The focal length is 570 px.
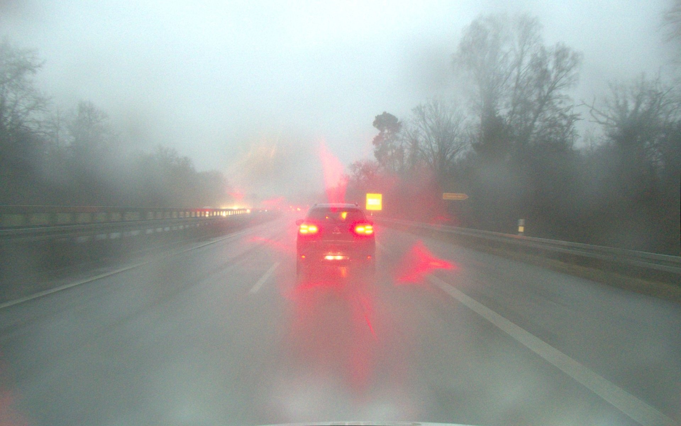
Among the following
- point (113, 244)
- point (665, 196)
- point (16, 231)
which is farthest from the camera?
point (665, 196)

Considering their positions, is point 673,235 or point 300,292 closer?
point 300,292

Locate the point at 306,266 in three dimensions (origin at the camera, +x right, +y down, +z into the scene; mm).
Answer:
(-815, 1112, 11847)

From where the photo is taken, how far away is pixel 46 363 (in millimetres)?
5638

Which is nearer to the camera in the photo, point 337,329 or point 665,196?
point 337,329

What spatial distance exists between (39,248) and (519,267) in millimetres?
14639

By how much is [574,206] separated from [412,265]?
17.8 metres

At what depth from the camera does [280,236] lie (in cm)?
1178

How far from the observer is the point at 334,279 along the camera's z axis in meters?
11.7

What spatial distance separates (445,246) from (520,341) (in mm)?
27868

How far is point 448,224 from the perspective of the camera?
3468cm

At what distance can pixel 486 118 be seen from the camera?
48349mm

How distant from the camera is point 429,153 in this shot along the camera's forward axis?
34.8m

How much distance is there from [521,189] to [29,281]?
15035 mm

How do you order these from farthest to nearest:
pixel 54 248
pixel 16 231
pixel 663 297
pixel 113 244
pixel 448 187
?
pixel 448 187 > pixel 113 244 > pixel 54 248 > pixel 16 231 > pixel 663 297

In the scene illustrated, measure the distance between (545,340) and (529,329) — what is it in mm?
624

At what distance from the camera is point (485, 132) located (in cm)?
4829

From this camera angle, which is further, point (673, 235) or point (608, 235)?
point (608, 235)

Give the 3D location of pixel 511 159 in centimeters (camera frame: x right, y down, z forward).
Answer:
(1625, -465, 5613)

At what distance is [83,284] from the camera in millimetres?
11430

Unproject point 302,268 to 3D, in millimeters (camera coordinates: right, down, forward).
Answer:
(-901, 1159, 11840)

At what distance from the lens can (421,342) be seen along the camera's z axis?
7.04 meters

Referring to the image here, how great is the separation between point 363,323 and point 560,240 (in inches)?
607
